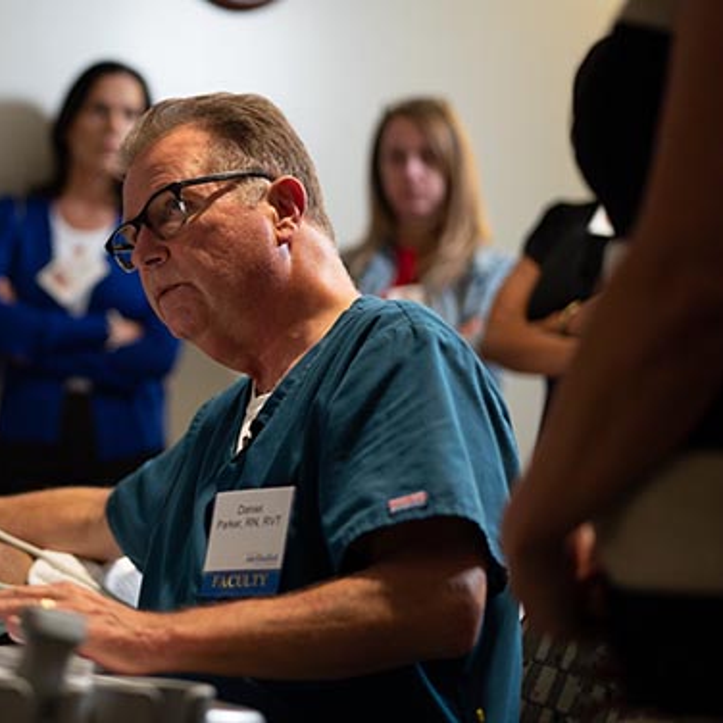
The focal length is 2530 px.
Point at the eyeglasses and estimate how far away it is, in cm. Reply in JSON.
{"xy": [164, 216], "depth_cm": 252.6}
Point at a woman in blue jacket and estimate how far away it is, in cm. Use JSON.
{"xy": [72, 308], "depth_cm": 419.5}
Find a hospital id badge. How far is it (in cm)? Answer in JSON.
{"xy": [247, 543], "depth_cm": 233.6}
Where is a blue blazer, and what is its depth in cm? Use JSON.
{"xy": [66, 339], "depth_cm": 412.7}
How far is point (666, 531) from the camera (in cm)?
175.6
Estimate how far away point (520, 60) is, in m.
4.993
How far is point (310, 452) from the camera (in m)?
2.349
